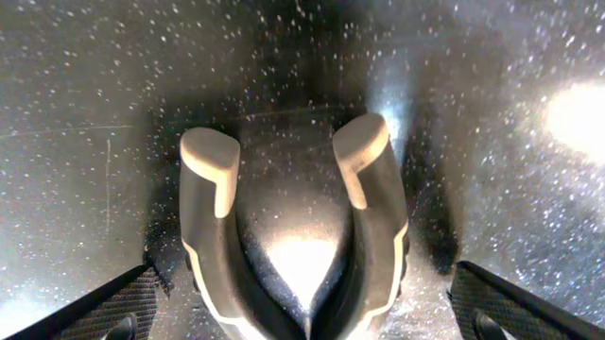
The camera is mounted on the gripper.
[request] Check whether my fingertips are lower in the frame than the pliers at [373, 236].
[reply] yes
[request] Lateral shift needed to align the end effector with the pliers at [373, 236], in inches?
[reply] right 0.7
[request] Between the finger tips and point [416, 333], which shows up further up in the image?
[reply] the finger tips
